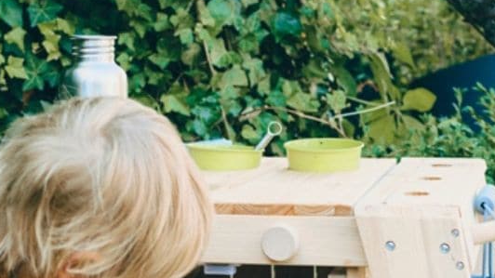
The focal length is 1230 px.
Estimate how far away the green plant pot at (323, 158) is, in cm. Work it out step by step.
Opposite edges: (286, 156), (361, 156)
True span ≈ 14.6 cm
Span in the image = 361 − 286 = 75 px
Depth = focal length × true span / span in the image = 1230 × 14.6 / 75 = 239.4 cm
